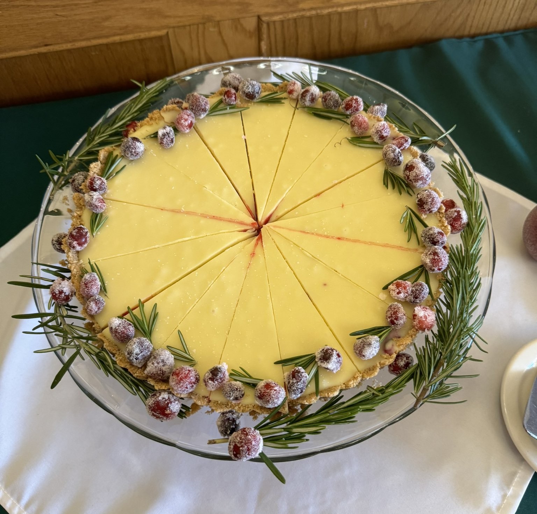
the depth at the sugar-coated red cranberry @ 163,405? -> 42.9 centimeters
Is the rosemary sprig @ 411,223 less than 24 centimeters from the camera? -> nope
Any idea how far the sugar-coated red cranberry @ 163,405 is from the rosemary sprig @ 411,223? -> 19.4 centimeters
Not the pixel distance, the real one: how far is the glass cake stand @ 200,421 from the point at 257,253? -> 11.5 centimeters
